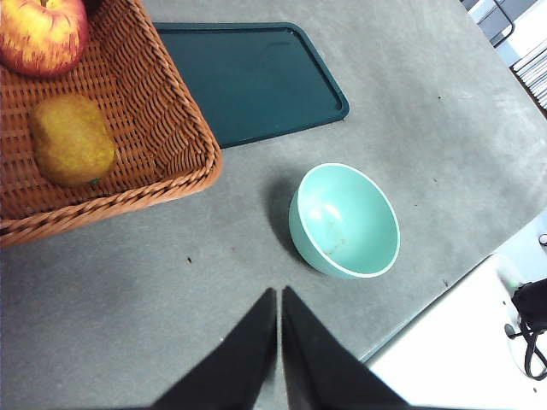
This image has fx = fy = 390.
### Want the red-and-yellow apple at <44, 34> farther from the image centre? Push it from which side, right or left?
right

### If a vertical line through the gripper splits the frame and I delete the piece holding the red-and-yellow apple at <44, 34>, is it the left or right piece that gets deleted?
left

